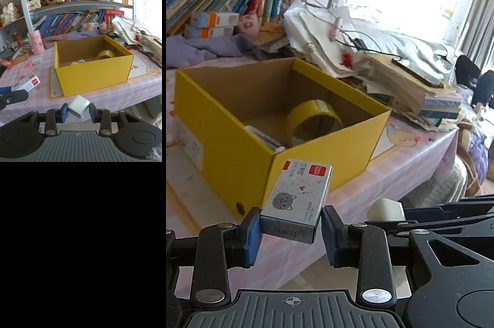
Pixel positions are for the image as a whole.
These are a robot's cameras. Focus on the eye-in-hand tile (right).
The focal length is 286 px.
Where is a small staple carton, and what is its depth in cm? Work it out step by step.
Pixel: (299, 201)
Edges: (270, 192), (323, 206)
Size in the image = √((323 - 270)² + (206 - 192)²) = 55 px
Actual size ≈ 2.9 cm
Depth = focal length · actual size / size in the image = 286 · 2.9 / 55 = 15.1 cm
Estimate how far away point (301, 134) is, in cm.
45.7
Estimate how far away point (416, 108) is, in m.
0.677
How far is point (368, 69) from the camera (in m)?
0.798
